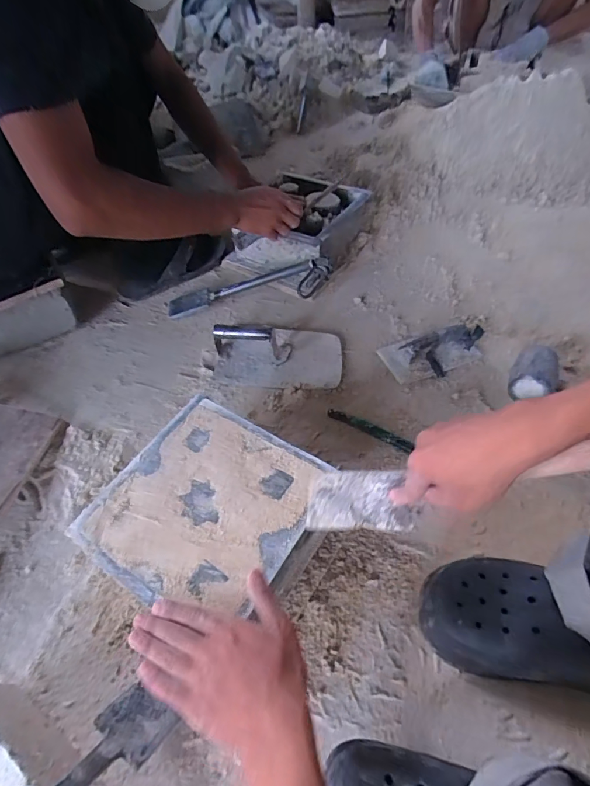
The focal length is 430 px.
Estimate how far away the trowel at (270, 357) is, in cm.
75.7
